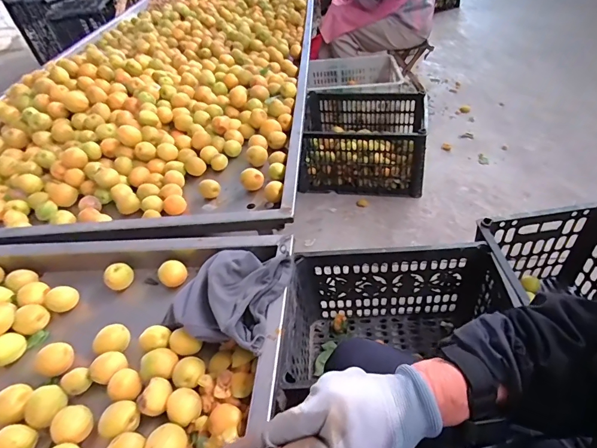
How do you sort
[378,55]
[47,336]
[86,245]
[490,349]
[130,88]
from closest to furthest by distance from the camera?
[490,349] → [47,336] → [86,245] → [130,88] → [378,55]

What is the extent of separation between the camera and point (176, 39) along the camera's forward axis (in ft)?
4.92

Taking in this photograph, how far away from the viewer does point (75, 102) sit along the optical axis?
3.332 ft

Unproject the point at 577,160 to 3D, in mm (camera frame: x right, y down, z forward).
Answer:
(1110, -251, 1385)

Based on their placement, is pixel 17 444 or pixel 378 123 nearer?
pixel 17 444

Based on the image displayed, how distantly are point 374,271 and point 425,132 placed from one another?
0.55 metres

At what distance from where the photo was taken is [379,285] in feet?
2.99

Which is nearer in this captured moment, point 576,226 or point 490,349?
point 490,349

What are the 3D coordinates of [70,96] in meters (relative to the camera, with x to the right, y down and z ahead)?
(-0.581, -0.329, 1.028)

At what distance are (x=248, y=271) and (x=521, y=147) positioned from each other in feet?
4.61

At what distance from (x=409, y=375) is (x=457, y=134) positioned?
60.16 inches

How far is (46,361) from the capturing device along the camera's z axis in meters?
0.57

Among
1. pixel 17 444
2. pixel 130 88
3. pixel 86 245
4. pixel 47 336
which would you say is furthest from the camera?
pixel 130 88

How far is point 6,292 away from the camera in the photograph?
685 mm

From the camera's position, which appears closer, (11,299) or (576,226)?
(11,299)

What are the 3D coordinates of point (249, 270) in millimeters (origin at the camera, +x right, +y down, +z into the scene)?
(-74, 73, 599)

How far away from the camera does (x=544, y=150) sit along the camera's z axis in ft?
4.77

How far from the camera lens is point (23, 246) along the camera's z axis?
0.73 metres

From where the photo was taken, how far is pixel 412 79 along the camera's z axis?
6.260 feet

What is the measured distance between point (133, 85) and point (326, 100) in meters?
0.70

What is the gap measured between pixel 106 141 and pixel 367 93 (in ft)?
3.19

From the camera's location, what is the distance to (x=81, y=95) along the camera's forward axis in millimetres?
1021

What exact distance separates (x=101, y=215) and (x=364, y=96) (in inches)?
42.35
